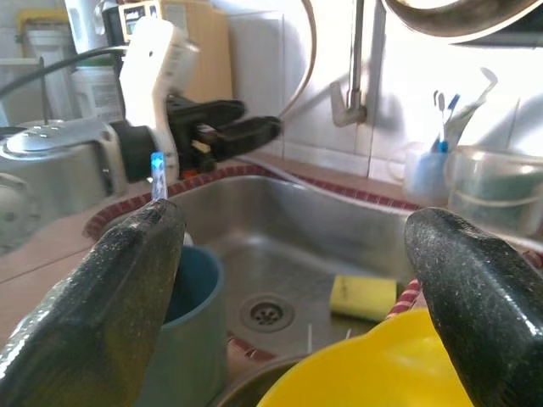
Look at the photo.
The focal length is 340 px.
[INFO] closer to viewer the spot at (351, 43) vs the spot at (504, 17): spot at (504, 17)
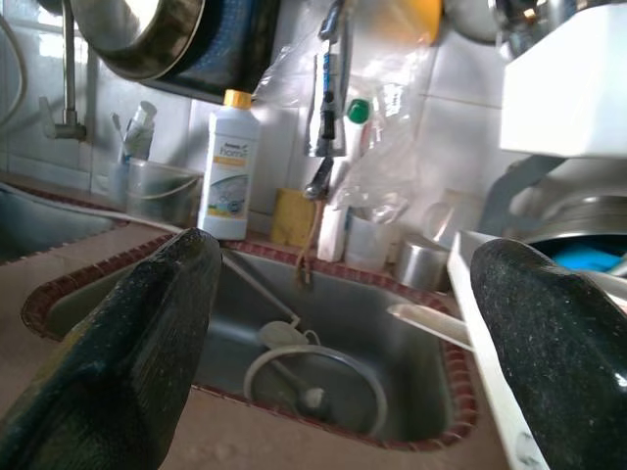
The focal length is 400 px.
[INFO] closer to viewer the spot at (419, 261) vs the spot at (444, 447): spot at (444, 447)
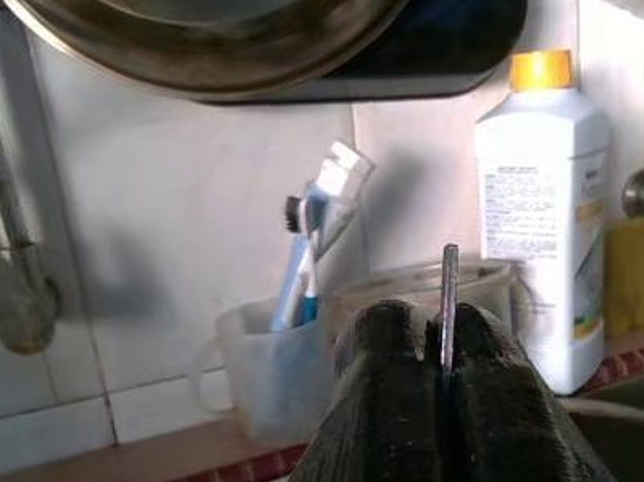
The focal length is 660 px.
[INFO] closer to viewer the spot at (485, 476) vs the spot at (473, 99): spot at (485, 476)
